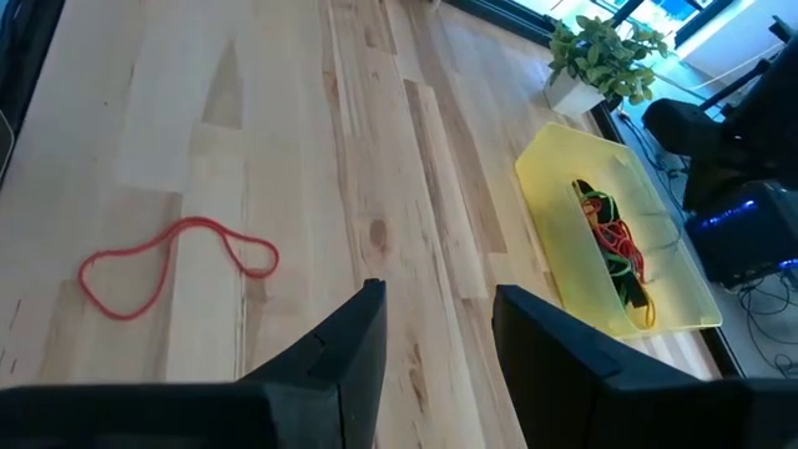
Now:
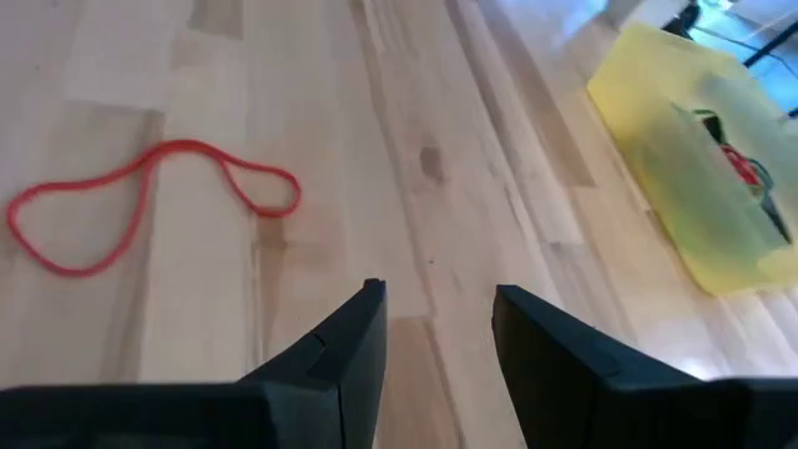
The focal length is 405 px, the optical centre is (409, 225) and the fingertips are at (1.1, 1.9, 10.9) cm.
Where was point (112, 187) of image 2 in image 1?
[147, 253]
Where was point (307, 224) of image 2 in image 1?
[282, 283]
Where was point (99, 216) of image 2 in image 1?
[138, 275]
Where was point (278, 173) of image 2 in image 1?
[263, 243]
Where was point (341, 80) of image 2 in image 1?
[314, 163]
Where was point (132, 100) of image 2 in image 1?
[160, 183]
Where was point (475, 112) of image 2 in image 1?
[418, 187]
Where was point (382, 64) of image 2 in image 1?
[348, 148]
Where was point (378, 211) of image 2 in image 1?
[334, 273]
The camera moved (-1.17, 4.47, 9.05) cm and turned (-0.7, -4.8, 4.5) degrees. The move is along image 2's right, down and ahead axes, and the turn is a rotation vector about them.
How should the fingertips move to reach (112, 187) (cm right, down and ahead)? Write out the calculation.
Match in image 1: (147, 253)
Lens distortion: small
With the camera's turn undone = (147, 253) rotated by (0.7, 4.8, -4.5) degrees = (196, 265)
Shift in x = 196 - 112 = 84 px
Pixels from centre = 196 - 409 = -213 px
Depth = (focal length · move right - pixels from centre · move ahead) / shift = (405 · (-1.17) - (-213) · 9.05) / 84 = (-473.85 - (-1927.65)) / 84 = 1453.8 / 84 = 17.3 cm
Right of the camera = (x - centre x) · depth / focal length = (112 - 409) · 17.3 / 405 = -12.7 cm
Down from the camera = (y - centre y) · depth / focal length = (187 - 225) · 17.3 / 405 = -1.6 cm
From the fingertips = (right, down, depth) - fingertips = (-12.7, -1.6, 17.3) - (1.1, 1.9, 10.9) = (-13.8, -3.5, 6.4) cm
Between the fingers? no
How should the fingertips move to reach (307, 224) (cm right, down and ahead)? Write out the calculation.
Match in image 1: (282, 283)
Lens distortion: small
With the camera's turn undone = (282, 283) rotated by (0.7, 4.8, -4.5) degrees = (323, 285)
Shift in y = 285 - 224 = 61 px
Pixels from centre = 285 - 225 = 60 px
Depth = (focal length · move down - pixels from centre · move ahead) / shift = (405 · 4.47 - 60 · 9.05) / 61 = (1810.35 - 543) / 61 = 1267.35 / 61 = 20.8 cm
Right of the camera = (x - centre x) · depth / focal length = (307 - 409) · 20.8 / 405 = -5.2 cm
Down from the camera = (y - centre y) · depth / focal length = (224 - 225) · 20.8 / 405 = -0.1 cm
From the fingertips = (right, down, depth) - fingertips = (-5.2, -0.1, 20.8) - (1.1, 1.9, 10.9) = (-6.3, -2.0, 9.9) cm
Between the fingers? no
